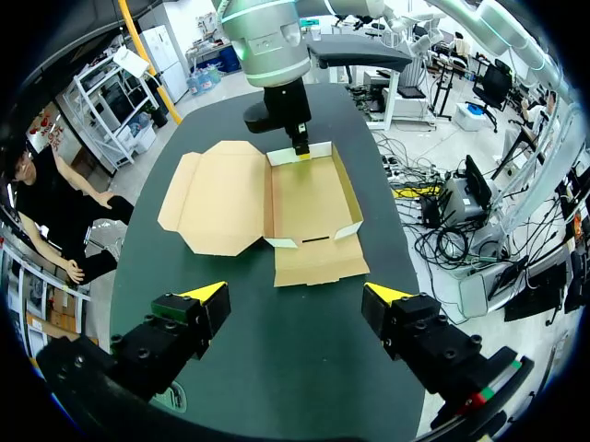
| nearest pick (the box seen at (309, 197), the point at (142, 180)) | the box seen at (309, 197) |
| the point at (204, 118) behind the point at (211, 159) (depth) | 10.6 inches |
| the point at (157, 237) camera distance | 14.6 inches |
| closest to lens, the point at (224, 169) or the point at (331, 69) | the point at (224, 169) |
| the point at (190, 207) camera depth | 11.4 inches |
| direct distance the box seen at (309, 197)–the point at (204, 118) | 22.4 inches |
